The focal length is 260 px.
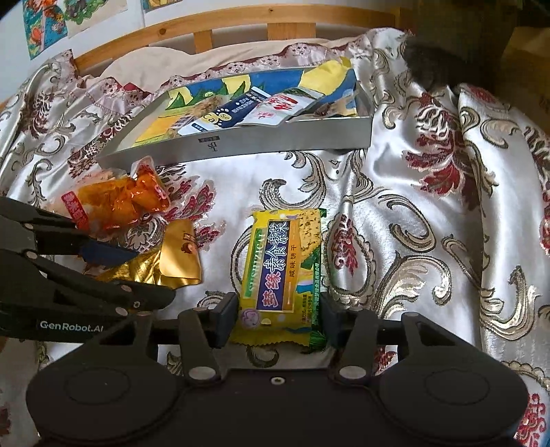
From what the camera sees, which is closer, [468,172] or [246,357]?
[246,357]

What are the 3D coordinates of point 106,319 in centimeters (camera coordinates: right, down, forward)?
(-8.0, 3.8, 9.6)

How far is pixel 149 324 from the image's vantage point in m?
0.077

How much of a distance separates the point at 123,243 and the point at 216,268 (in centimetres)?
11.0

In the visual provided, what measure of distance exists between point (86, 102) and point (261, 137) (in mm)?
509

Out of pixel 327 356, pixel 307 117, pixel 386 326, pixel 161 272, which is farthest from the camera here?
pixel 307 117

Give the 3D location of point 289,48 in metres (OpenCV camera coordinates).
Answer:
(0.022, -0.386, 0.424)

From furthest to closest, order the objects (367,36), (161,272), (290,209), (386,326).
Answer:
(367,36)
(290,209)
(161,272)
(386,326)

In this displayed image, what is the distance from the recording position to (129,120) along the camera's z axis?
402 mm

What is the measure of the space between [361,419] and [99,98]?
0.693 metres

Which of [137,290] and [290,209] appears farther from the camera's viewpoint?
[290,209]

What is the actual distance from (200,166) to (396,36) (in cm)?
42.7

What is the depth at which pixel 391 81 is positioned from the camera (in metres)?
0.308

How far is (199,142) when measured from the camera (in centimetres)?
25.0

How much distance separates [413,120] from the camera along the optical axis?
242 millimetres

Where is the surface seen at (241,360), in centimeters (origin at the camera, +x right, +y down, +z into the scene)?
(-2.0, 6.7, 12.9)

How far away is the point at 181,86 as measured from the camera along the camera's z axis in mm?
426

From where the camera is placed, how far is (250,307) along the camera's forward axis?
13.6cm

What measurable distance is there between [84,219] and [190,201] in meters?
0.103

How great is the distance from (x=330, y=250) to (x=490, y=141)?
17.3 cm

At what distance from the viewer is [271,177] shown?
0.754 feet

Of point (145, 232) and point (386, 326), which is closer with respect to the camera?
point (386, 326)

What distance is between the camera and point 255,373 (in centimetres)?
5.8
